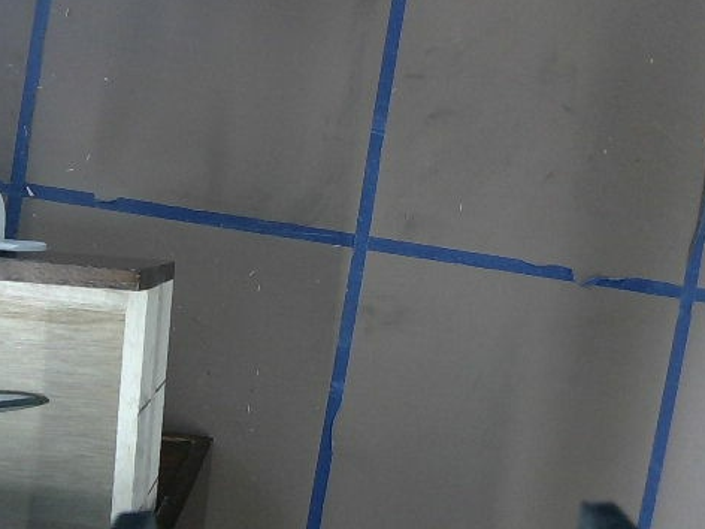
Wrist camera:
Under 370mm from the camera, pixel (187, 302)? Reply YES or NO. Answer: NO
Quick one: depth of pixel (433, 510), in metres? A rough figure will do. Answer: It's 0.51m away.
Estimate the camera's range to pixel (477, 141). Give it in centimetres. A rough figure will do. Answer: I'd say 50cm.
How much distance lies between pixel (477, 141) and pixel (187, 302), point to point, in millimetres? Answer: 234mm or so.
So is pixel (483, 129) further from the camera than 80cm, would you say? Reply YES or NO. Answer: NO
